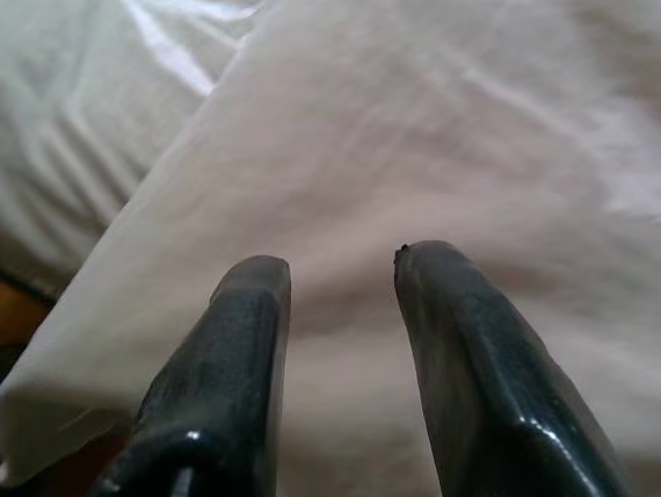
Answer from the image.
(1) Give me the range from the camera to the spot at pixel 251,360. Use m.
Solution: 0.060 m
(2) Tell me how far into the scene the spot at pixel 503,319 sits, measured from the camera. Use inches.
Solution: 2.6 in
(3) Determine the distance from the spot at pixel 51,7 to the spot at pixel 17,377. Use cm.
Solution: 24.1 cm
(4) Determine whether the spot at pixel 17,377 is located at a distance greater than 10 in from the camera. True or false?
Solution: false
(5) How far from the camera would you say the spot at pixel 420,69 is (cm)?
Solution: 17.6 cm
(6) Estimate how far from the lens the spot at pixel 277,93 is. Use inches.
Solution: 7.2 in
